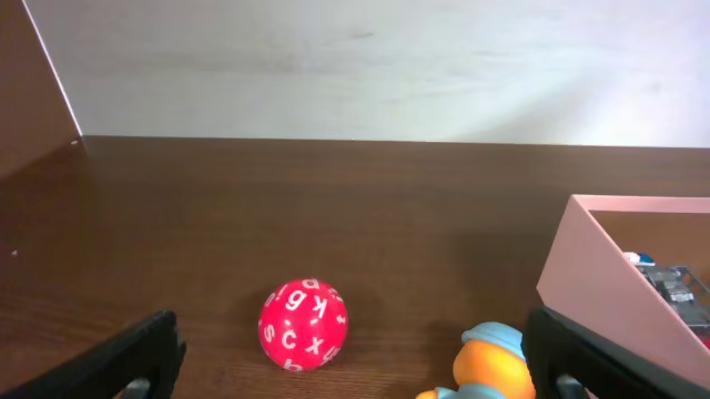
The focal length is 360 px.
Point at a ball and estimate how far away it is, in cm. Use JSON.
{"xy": [304, 314], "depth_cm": 23.9}
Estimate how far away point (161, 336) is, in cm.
8.5
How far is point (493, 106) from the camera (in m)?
0.582
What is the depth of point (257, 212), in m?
0.441
